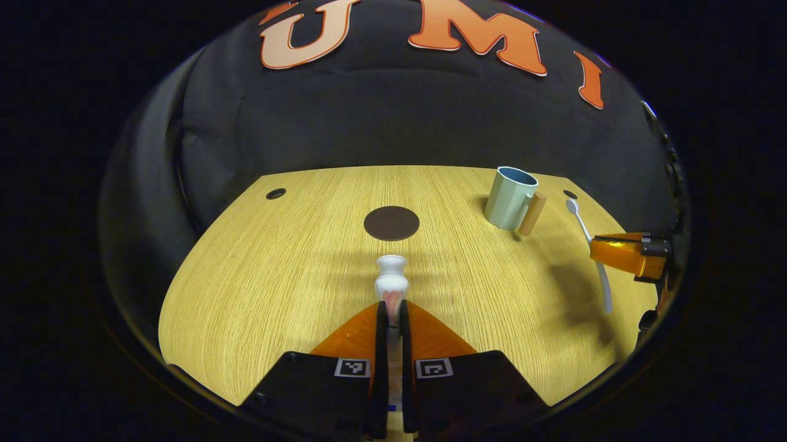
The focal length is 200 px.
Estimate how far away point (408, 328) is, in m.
0.11
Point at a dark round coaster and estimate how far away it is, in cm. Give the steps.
Position in the image: (391, 223)
Edge pixels: (364, 223), (419, 223)
Size in the image = 419 - 364 = 55 px
Physical size ~ 9.8 cm
Depth = focal length * physical size / size in the image = 200 * 9.8 / 55 = 35.6 cm
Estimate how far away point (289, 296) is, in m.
0.23
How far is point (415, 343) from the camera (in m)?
0.09
